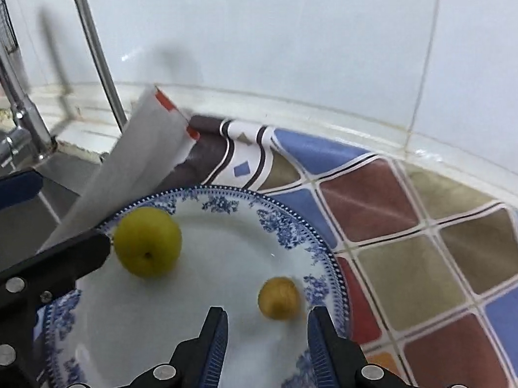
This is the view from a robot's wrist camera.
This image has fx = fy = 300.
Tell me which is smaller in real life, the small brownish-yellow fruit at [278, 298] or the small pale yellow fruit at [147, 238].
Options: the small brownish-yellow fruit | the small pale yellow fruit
the small brownish-yellow fruit
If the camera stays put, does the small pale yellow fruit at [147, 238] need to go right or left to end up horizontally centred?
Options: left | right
right
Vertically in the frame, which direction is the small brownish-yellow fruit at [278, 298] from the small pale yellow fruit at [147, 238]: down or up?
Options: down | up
down
